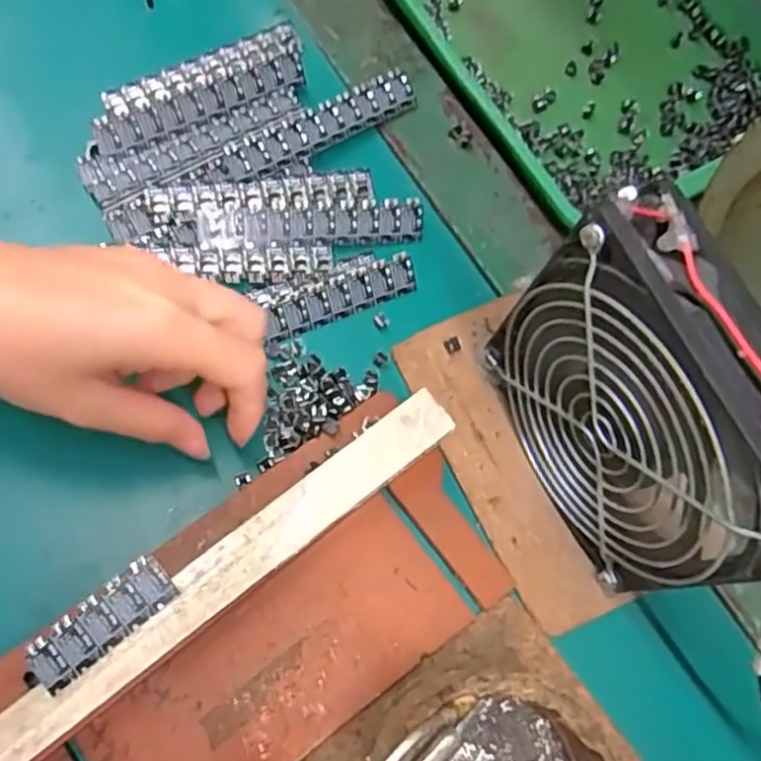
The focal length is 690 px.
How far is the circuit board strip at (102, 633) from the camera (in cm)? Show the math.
Edge pixels: (26, 680), (165, 571)
Physical size ~ 6.2 cm
Size in the image = sqrt((165 - 26)**2 + (680 - 571)**2) = 177 px
Distance = focal length * physical size / size in the image = 690 * 6.2 / 177 = 24.2 cm
